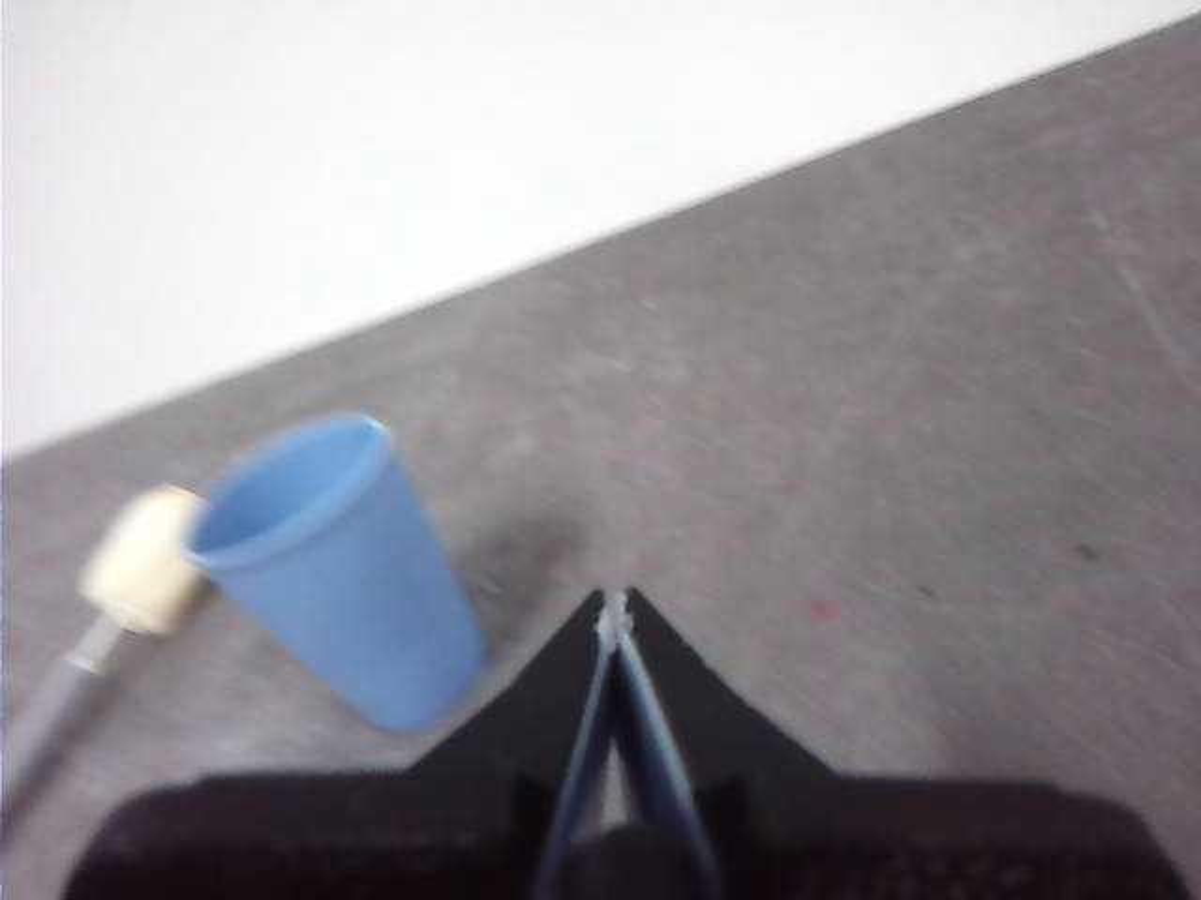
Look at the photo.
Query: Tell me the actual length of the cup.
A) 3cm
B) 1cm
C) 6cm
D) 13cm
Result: D
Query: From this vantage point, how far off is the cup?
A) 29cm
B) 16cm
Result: A
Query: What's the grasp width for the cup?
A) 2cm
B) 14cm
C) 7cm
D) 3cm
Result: C
